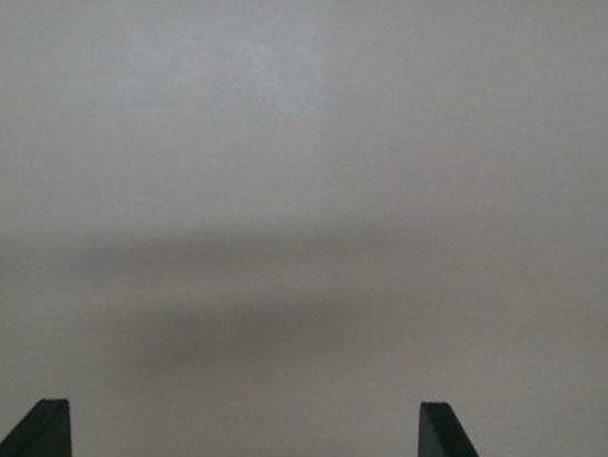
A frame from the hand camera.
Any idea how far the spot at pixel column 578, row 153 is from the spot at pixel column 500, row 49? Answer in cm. 13 centimetres.
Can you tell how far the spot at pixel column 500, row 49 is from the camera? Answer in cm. 54 centimetres.
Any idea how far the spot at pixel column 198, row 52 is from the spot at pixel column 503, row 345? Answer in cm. 40 centimetres.
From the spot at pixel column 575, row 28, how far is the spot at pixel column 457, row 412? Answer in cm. 38 centimetres.
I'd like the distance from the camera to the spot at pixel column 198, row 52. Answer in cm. 51 centimetres.
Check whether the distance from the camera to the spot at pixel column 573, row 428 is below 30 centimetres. Nope.
